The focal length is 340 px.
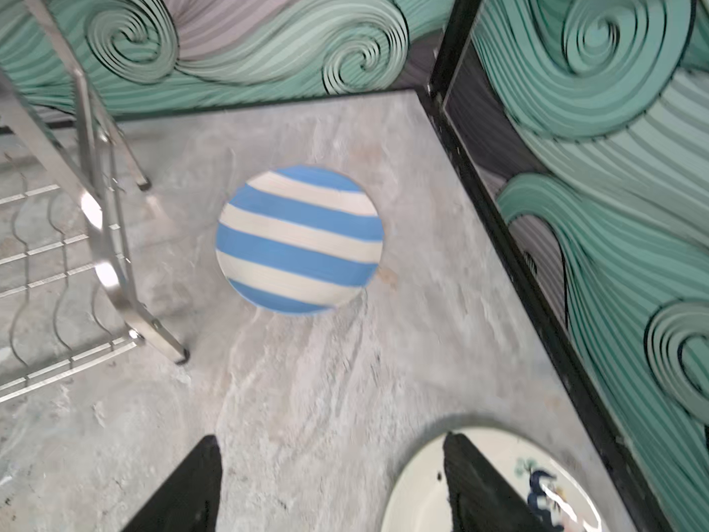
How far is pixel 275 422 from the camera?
32.0cm

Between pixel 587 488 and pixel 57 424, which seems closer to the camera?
pixel 57 424

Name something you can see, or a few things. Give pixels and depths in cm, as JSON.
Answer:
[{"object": "cream plate", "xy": [415, 509], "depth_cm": 30.4}, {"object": "blue-striped plate", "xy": [299, 239], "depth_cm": 41.0}]

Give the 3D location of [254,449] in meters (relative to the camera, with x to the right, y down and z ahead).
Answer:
(-0.092, 0.157, 0.308)

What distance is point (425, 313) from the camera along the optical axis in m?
0.390

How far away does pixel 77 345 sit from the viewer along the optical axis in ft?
1.070

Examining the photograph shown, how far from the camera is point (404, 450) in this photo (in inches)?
12.77

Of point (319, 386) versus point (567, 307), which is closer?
point (319, 386)

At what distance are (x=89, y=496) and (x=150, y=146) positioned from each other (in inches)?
15.37

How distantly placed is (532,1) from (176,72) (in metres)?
0.483

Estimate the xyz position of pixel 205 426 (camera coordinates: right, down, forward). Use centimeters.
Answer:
(-13.9, 14.0, 31.0)

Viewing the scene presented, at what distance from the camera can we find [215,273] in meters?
0.381

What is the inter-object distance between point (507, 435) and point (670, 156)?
0.898 ft

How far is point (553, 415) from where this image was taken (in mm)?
357

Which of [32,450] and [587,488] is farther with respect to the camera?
[587,488]

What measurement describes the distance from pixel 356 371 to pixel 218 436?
0.142m

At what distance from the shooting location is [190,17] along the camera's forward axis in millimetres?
434

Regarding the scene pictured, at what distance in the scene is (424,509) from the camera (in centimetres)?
30.4
